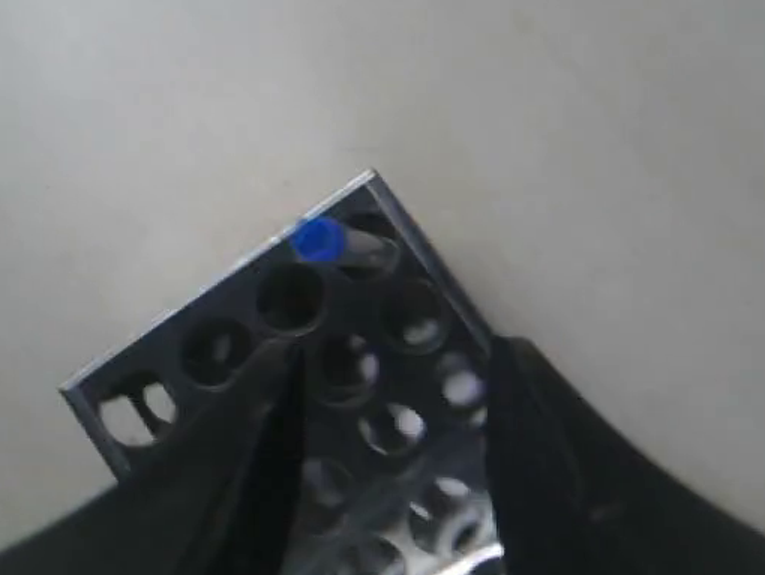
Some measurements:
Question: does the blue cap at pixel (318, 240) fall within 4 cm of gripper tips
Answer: no

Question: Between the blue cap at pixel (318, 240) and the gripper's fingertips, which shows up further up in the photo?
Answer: the blue cap at pixel (318, 240)

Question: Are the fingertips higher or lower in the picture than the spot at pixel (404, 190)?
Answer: lower

